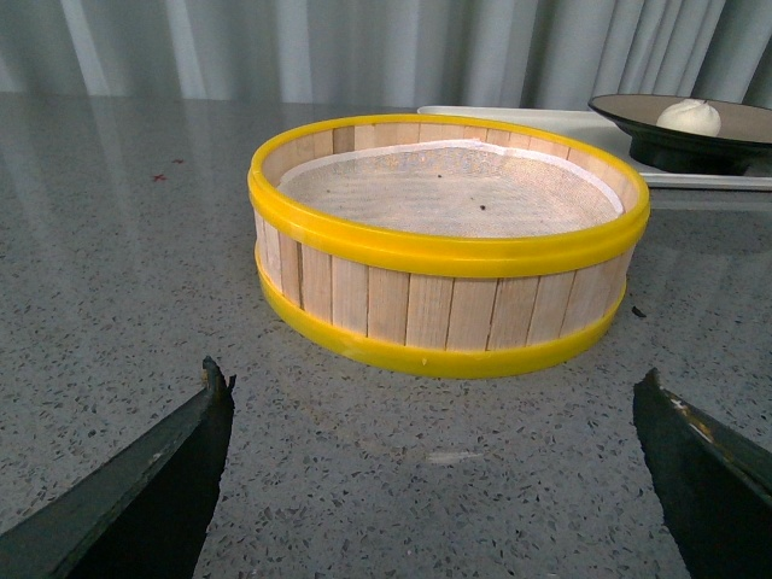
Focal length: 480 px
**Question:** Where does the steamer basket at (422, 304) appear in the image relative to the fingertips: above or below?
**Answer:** In the image, the steamer basket at (422, 304) is above the fingertips.

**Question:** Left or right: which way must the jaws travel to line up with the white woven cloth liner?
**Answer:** Right, as far as I can tell.

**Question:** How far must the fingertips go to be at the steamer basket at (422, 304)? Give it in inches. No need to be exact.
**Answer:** 4 in in a straight line.

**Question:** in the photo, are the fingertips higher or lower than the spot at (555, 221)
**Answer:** The fingertips are lower in the photo.

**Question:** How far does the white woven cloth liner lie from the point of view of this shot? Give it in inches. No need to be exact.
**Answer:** Close to 13 in.

